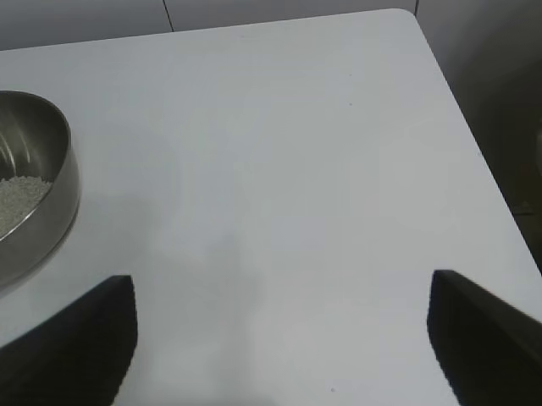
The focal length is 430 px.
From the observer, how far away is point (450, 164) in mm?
445

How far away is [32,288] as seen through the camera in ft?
1.239

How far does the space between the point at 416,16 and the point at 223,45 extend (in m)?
0.320

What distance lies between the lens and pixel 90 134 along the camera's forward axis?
503mm

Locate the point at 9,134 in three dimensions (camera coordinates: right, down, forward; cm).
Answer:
(-27.0, -6.0, 44.9)

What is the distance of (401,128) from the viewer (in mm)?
479

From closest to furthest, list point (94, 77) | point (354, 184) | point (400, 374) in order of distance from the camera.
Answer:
point (400, 374) < point (354, 184) < point (94, 77)

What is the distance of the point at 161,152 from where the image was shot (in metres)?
0.477

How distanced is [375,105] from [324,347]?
289 millimetres

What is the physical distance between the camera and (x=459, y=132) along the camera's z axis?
473 mm

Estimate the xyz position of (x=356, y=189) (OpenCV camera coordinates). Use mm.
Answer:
(82, -5, 429)

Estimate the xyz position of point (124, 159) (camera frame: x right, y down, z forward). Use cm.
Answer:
(-16.2, -3.7, 47.4)

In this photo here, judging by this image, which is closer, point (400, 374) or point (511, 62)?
point (400, 374)

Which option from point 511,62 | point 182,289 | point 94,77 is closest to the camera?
point 182,289

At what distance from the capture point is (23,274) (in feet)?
1.242

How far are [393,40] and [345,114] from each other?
164mm

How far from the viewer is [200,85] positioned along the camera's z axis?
0.547 metres

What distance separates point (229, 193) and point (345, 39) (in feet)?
0.974

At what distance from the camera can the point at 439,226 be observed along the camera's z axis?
0.398 meters

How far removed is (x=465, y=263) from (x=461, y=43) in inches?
20.39

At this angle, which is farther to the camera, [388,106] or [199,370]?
[388,106]

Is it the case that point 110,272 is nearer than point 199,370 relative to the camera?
No

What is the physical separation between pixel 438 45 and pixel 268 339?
617 mm
